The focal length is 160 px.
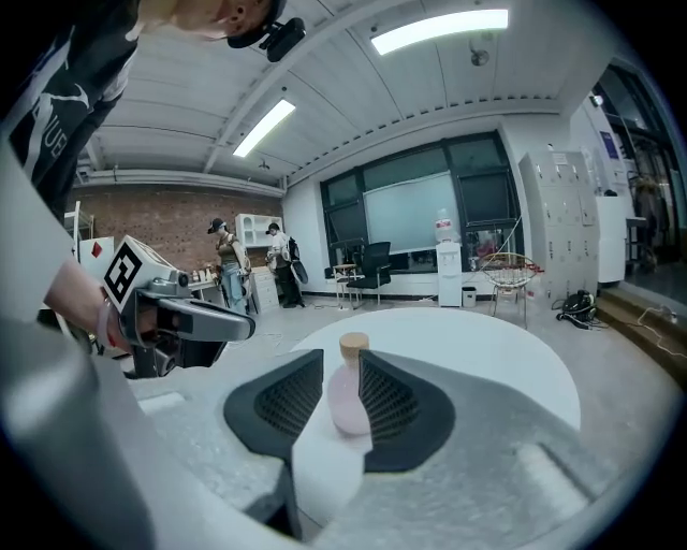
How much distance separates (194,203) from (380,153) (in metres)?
3.467

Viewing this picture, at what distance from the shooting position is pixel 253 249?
125.79 inches

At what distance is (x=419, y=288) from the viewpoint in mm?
2402

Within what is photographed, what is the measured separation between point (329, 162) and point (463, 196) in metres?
2.442

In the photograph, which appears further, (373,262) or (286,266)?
(286,266)

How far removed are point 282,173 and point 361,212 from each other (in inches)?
79.93

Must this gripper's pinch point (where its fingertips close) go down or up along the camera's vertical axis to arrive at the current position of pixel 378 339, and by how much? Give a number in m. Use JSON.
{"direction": "down", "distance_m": 0.120}

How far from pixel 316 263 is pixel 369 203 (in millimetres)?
1648

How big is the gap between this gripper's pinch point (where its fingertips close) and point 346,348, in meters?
0.042

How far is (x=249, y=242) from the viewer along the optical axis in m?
2.899

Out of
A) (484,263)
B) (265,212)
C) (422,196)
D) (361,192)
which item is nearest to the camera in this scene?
(484,263)

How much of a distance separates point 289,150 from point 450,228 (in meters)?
2.937

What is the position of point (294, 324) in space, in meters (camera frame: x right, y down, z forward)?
(-0.616, 0.703, 2.073)

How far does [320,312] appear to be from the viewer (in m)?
2.480

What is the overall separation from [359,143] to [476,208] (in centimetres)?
221.2

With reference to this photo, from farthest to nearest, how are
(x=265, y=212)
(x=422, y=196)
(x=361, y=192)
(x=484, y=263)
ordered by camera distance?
(x=265, y=212)
(x=361, y=192)
(x=422, y=196)
(x=484, y=263)

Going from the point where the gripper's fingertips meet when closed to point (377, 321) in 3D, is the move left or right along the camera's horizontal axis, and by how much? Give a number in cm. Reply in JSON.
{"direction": "right", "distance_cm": 11.0}

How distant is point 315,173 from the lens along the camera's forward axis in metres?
3.067

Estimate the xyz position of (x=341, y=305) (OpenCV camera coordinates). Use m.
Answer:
(0.017, 0.549, 2.644)

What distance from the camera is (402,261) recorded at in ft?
9.155

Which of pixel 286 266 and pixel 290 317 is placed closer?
pixel 290 317

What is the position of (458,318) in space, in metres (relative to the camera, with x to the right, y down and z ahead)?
(0.299, 0.117, 0.351)

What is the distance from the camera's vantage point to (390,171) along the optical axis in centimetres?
266.3

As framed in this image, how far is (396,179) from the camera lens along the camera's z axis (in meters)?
2.630

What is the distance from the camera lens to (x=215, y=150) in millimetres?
1705

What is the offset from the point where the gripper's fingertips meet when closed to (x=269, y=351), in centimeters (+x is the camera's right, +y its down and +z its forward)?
(-69.6, 73.6, 134.2)
